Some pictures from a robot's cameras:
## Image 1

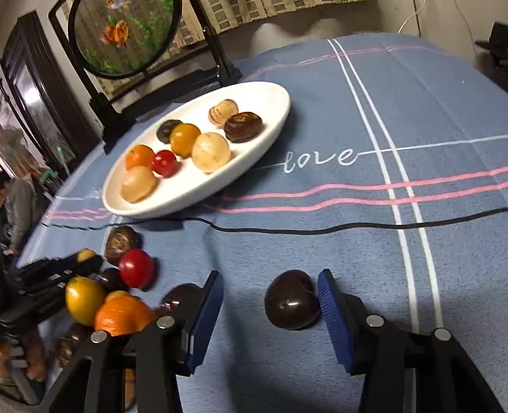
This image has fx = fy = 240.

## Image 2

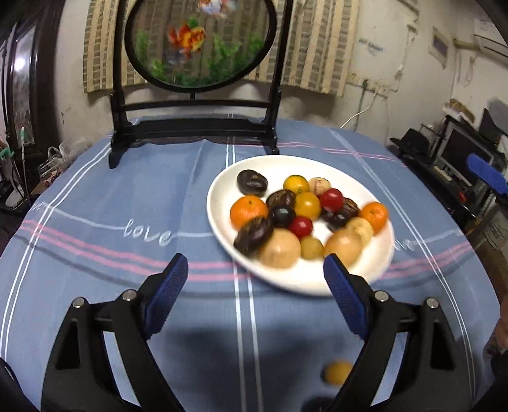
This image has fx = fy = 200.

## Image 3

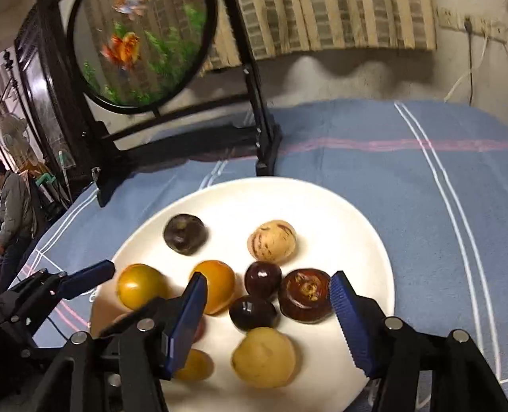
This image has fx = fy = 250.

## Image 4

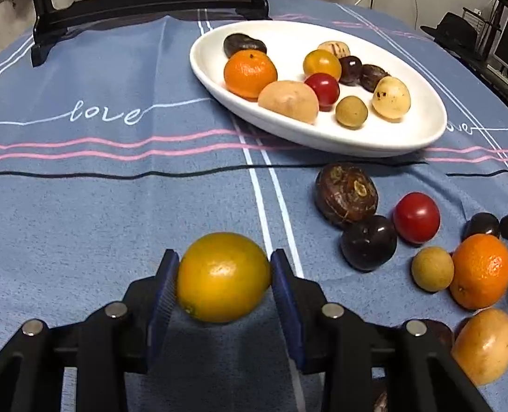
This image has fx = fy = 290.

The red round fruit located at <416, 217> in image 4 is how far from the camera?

Close to 155 mm.

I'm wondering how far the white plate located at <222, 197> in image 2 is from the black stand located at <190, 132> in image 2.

approx 218 mm

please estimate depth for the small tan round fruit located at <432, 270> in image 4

Roughly 135 mm.

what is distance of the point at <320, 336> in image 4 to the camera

About 73 mm.

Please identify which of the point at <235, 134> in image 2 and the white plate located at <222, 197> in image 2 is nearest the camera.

The white plate located at <222, 197> in image 2 is closer.

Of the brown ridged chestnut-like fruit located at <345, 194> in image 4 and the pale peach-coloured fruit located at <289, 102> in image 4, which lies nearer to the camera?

The closer one is the brown ridged chestnut-like fruit.

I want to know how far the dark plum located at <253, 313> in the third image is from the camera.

146 mm, roughly.

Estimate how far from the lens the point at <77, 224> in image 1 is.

The camera is 314 mm from the point at <77, 224> in image 1.

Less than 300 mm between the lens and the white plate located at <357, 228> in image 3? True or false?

True.

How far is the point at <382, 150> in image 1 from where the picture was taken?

167 mm, roughly.

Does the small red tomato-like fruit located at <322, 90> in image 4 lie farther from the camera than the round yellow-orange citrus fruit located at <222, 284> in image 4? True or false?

True.

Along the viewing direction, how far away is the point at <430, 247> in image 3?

Somewhere near 161 mm.

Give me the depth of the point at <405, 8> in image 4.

About 957 mm.

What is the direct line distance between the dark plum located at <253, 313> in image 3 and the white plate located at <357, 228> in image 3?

Roughly 102 mm.

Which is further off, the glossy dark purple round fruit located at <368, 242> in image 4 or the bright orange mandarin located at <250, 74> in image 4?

I think the bright orange mandarin.

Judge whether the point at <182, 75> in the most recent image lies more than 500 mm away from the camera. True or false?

False.

